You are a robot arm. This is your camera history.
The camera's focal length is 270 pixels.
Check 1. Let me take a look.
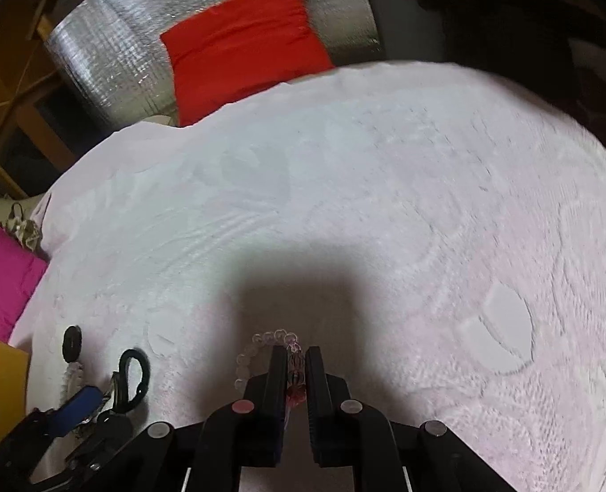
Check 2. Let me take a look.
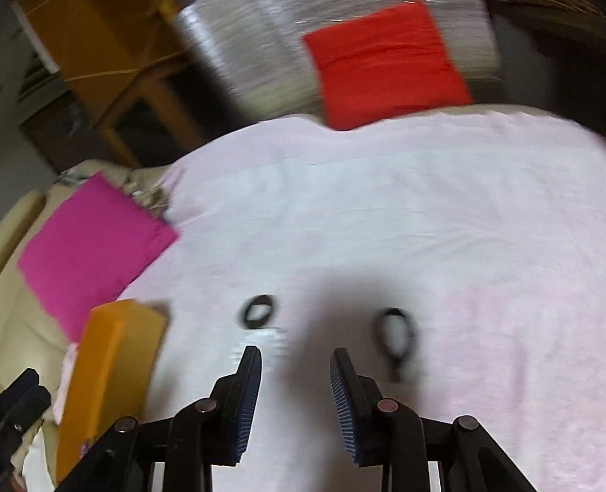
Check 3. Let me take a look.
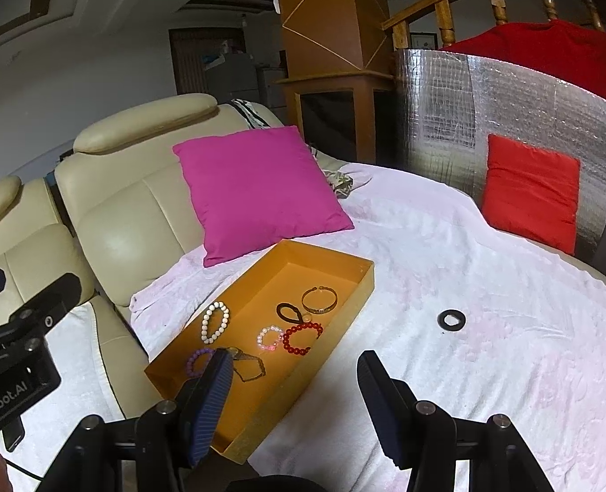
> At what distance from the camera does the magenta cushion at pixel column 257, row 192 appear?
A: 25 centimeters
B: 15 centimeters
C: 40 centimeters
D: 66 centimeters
D
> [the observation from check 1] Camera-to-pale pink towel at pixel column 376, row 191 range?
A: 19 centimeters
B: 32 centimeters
A
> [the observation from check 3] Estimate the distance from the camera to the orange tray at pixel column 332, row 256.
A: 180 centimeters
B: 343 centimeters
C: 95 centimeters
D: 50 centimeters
D
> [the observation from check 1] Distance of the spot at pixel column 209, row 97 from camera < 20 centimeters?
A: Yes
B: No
B
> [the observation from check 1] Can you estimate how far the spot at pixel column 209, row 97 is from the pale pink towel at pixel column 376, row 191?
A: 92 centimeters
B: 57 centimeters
B
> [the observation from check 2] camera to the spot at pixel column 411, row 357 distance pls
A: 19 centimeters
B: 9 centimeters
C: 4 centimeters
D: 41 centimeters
A
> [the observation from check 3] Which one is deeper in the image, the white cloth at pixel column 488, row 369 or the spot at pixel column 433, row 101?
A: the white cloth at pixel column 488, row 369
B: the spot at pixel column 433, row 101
B
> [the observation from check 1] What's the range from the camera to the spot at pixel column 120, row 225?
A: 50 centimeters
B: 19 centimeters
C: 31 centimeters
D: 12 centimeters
C
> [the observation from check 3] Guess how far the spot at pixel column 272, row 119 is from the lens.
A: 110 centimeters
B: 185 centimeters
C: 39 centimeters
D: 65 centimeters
A
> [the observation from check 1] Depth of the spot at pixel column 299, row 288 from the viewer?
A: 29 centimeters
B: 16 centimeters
B
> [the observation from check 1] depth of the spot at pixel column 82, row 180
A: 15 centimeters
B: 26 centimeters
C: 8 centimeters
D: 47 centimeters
D
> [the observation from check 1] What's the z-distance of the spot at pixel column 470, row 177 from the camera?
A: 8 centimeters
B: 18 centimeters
B
